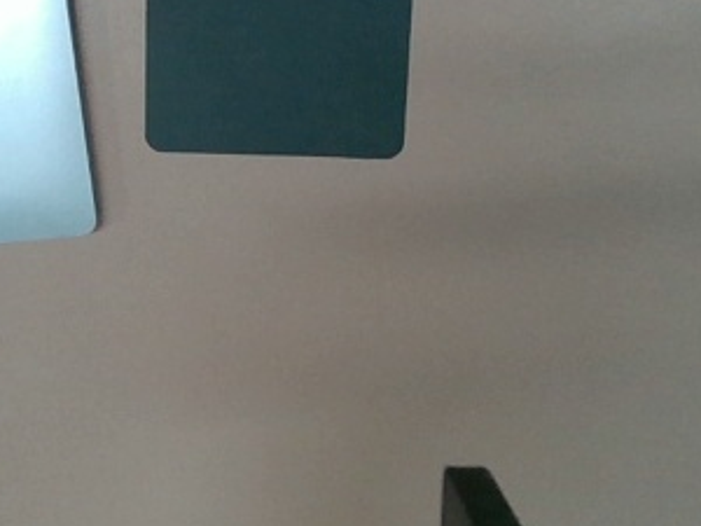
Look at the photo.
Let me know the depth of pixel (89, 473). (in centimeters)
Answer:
62.8 cm
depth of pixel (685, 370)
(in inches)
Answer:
25.5 in
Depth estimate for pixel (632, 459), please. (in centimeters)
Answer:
66.3 cm
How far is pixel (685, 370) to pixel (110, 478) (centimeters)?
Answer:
39.7 cm
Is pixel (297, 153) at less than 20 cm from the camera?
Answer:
no
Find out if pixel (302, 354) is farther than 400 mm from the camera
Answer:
yes
